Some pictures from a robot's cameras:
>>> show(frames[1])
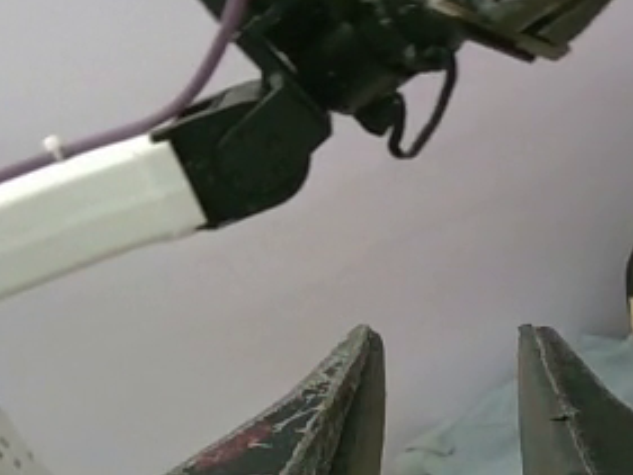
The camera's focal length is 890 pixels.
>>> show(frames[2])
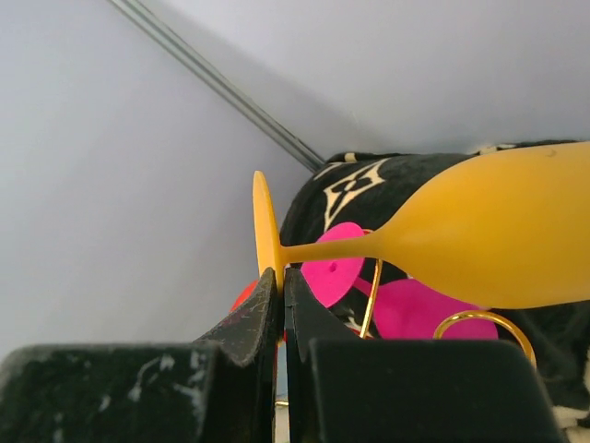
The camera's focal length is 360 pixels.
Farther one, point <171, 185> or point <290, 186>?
Point <290, 186> is the farther one.
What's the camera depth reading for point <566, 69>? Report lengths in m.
Point <566, 69> sits about 0.355 metres away.
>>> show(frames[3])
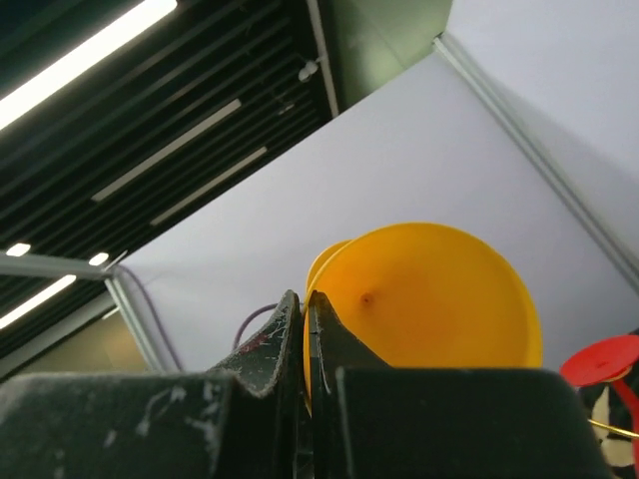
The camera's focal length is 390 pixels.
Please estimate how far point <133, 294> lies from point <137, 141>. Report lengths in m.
Estimated: 1.658 metres.
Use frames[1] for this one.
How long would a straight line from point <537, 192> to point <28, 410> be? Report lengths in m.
Roughly 0.528 metres.
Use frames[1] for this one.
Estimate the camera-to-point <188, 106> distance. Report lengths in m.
Roughly 0.473 metres from the viewpoint.
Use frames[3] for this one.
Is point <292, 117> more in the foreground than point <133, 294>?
No
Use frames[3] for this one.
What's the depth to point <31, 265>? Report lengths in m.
I'd say 0.763 metres.
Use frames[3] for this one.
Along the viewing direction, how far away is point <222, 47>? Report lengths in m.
That's 2.132 metres.
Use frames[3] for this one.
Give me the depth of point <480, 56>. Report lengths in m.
About 0.877 metres from the camera.
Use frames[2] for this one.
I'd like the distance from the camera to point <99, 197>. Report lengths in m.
Close to 0.727 metres.
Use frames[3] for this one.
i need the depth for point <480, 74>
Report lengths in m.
Its depth is about 0.913 metres.
